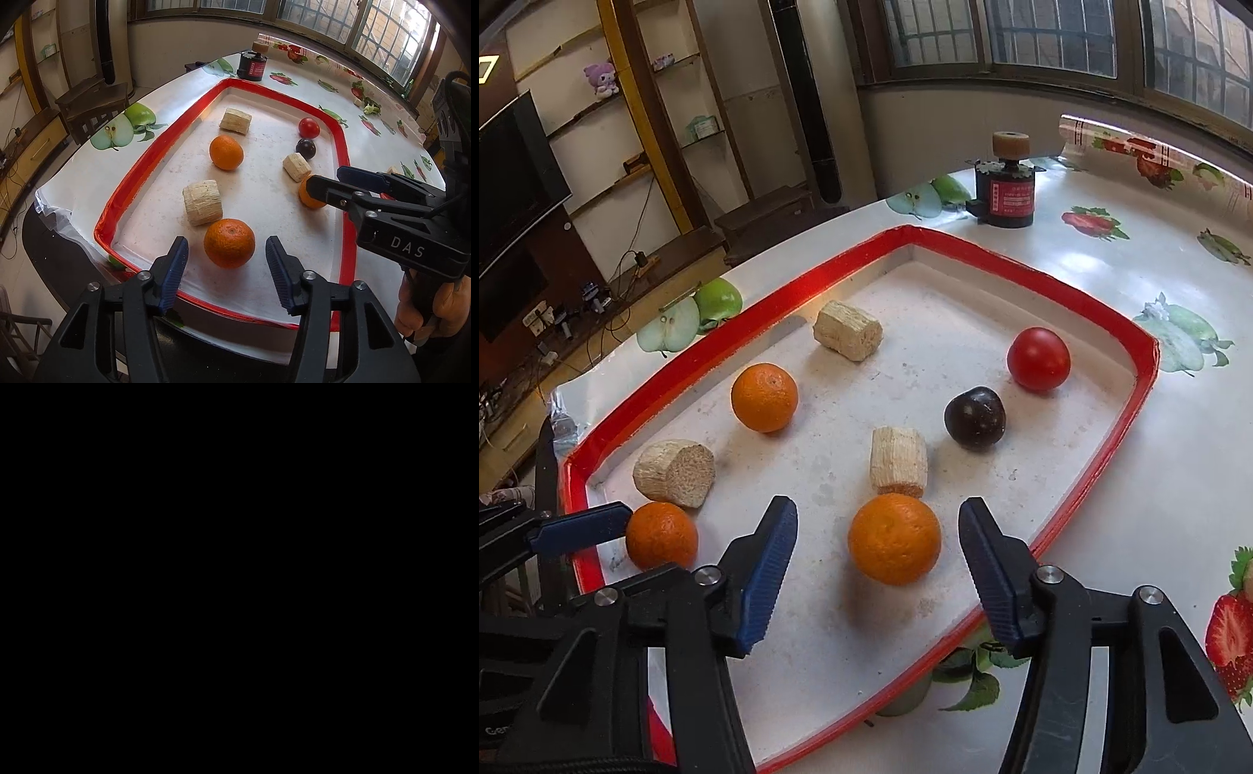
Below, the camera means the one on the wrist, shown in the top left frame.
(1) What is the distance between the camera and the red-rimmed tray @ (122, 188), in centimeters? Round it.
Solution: 13 cm.
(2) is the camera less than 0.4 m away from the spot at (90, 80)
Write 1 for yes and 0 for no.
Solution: 0
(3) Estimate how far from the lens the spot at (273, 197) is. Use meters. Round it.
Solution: 0.18 m.
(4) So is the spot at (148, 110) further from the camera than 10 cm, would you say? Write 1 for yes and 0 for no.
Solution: 1
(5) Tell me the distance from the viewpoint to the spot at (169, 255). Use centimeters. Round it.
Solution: 9 cm.
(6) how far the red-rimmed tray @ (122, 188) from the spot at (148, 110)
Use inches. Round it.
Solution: 5 in.
